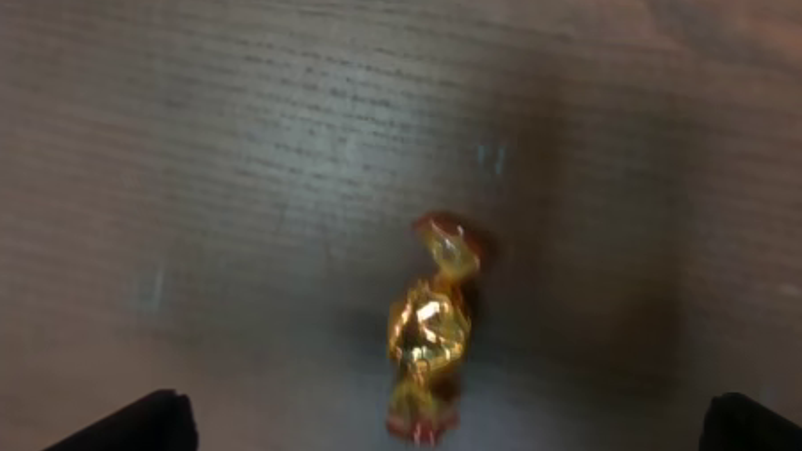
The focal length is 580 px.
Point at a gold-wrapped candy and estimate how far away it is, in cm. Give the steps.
Pixel: (429, 325)
Endpoints: (409, 439), (450, 215)
Apparent size = sqrt((450 - 409)**2 + (439 - 215)**2) = 228 px
True size ~ 6.0 cm
Distance from the camera = focal length * true size / apparent size = 580 * 6.0 / 228 = 15.3 cm
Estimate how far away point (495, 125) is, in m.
0.150
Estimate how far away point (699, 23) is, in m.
0.146
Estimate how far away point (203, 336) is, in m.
0.158
